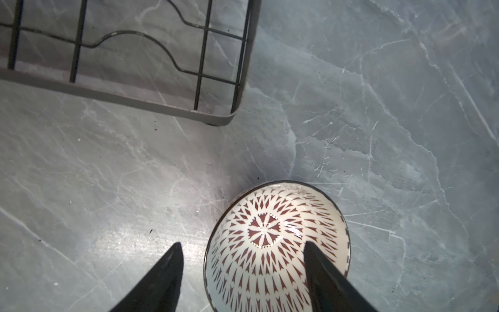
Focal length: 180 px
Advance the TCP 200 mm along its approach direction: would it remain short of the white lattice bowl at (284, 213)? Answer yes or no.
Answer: no
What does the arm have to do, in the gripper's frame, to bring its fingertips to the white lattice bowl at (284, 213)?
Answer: right by 42 mm, down by 39 mm, forward by 64 mm
